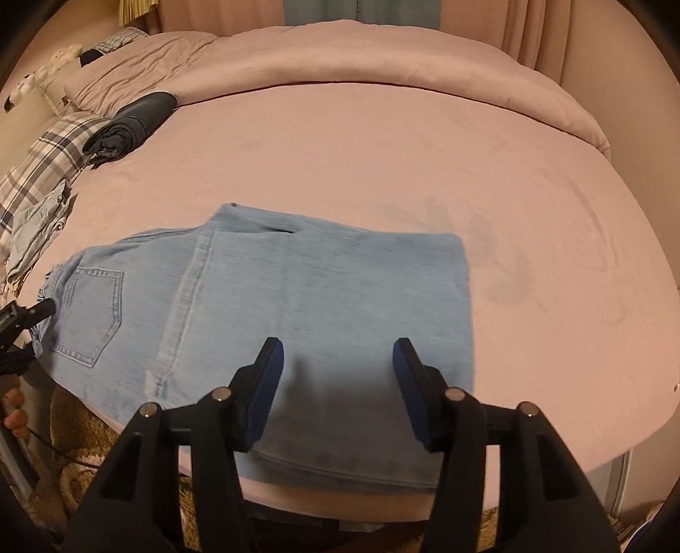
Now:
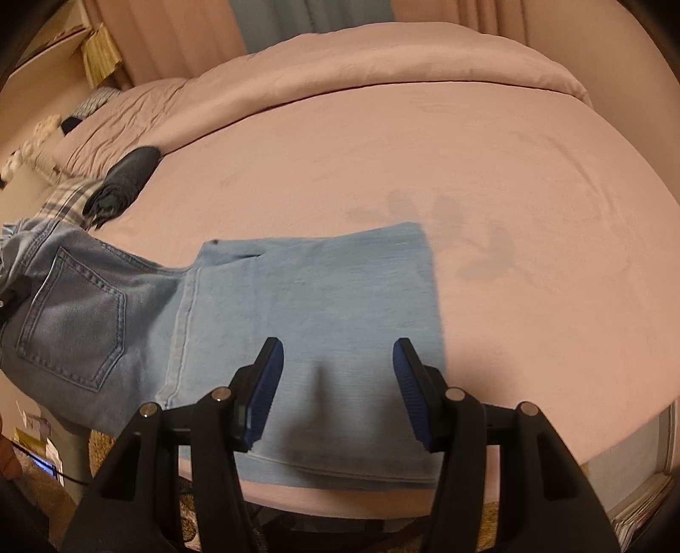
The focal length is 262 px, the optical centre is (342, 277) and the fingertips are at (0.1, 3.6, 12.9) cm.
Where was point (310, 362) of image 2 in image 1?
[340, 358]
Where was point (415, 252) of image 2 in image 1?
[455, 264]
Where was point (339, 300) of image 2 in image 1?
[377, 297]
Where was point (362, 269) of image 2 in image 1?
[403, 271]
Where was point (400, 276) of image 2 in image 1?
[439, 284]
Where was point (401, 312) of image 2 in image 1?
[436, 320]
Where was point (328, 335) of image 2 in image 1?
[361, 332]
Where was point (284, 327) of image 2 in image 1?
[313, 316]
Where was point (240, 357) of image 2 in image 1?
[256, 342]
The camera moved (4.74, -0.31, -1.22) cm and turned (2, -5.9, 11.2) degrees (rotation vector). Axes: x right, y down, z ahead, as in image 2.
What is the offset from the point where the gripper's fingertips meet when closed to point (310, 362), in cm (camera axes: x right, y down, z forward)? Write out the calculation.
In image 1: (340, 358)
Lens distortion: small
Corrected for the turn = (340, 358) rotated by (-2, 5.9, -11.2) degrees = (384, 365)
Parallax in x = 384 - 310 = 74 px
Pixels from centre = 384 - 342 = 42 px
Depth = (focal length * move right - pixels from centre * move ahead) / parallax = (262 * 4.74 - 42 * (-1.22)) / 74 = (1241.88 - (-51.24)) / 74 = 1293.12 / 74 = 17.5 cm
Right of the camera ≈ -2.2 cm
Down from the camera ≈ 5.9 cm
From the fingertips = (right, down, depth) - fingertips = (-2.2, 5.9, 17.5) - (0.1, 3.6, 12.9) = (-2.3, 2.3, 4.6) cm
Would the fingertips close on that exact spot? no
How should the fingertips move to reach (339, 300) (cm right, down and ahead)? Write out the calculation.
In image 1: (377, 297)
Lens distortion: small
Corrected for the turn = (377, 297) rotated by (-2, 5.9, -11.2) degrees = (409, 297)
Parallax in x = 409 - 339 = 70 px
Pixels from centre = 409 - 342 = 67 px
Depth = (focal length * move right - pixels from centre * move ahead) / parallax = (262 * 4.74 - 67 * (-1.22)) / 70 = (1241.88 - (-81.74)) / 70 = 1323.62 / 70 = 18.9 cm
Right of the camera = (x - centre x) * depth / focal length = (339 - 342) * 18.9 / 262 = -0.2 cm
Down from the camera = (y - centre y) * depth / focal length = (300 - 277) * 18.9 / 262 = 1.7 cm
From the fingertips = (right, down, depth) - fingertips = (-0.2, 1.7, 18.9) - (0.1, 3.6, 12.9) = (-0.3, -1.9, 6.0) cm
Would the fingertips close on that exact spot? no
